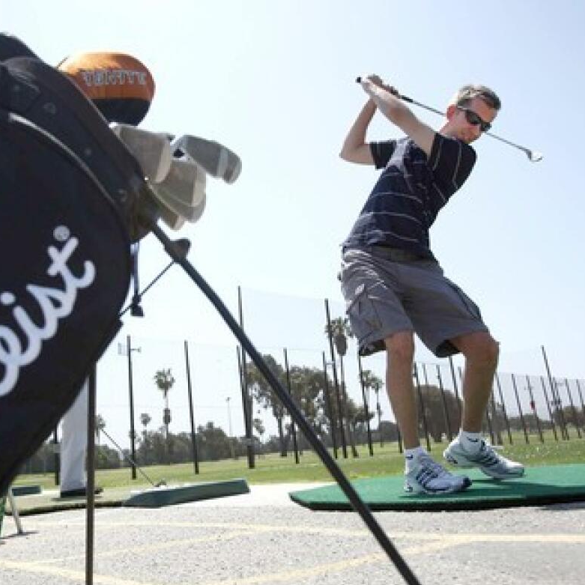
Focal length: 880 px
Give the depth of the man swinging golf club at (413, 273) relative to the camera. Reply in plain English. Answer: The distance between the lens and the man swinging golf club at (413, 273) is 3.54 metres.
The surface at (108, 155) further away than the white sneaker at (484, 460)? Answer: no
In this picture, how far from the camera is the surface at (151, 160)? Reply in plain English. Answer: The surface at (151, 160) appears at a camera distance of 1.75 metres.
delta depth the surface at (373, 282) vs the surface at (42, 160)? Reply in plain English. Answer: The distance from the camera to the surface at (373, 282) exceeds that to the surface at (42, 160) by 1.97 metres.
